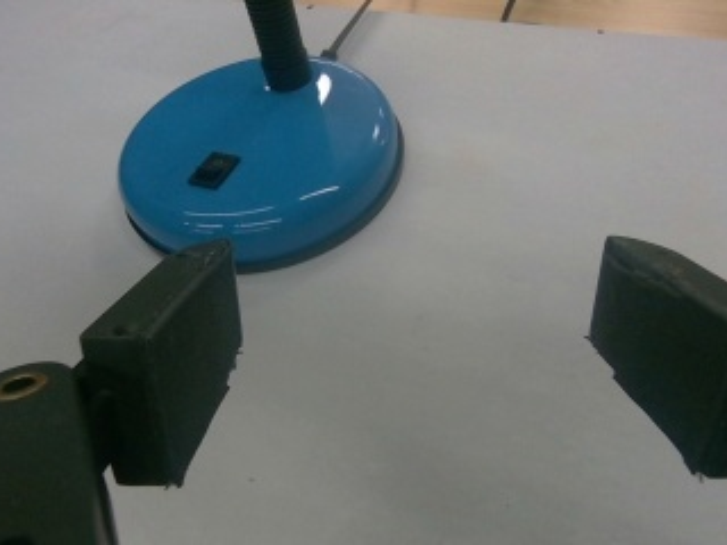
What is the distance between the camera and the spot at (337,107)? Round it.
Approx. 24 cm

Depth estimate for the small black switch at (210,171), please. Round it.
Approx. 22 cm

Which is nearer in depth, the spot at (248,418) or the spot at (698,203)?
The spot at (248,418)

In terms of distance from the camera, by what margin does the spot at (82,119) exceed the spot at (453,194)? Round it.
Approx. 8 cm

Tell me the distance from the camera to the spot at (494,191). Round it.
Approx. 23 cm

How far is the spot at (453,194) away from the small black switch at (210,171)? Round it.
Approx. 11 cm

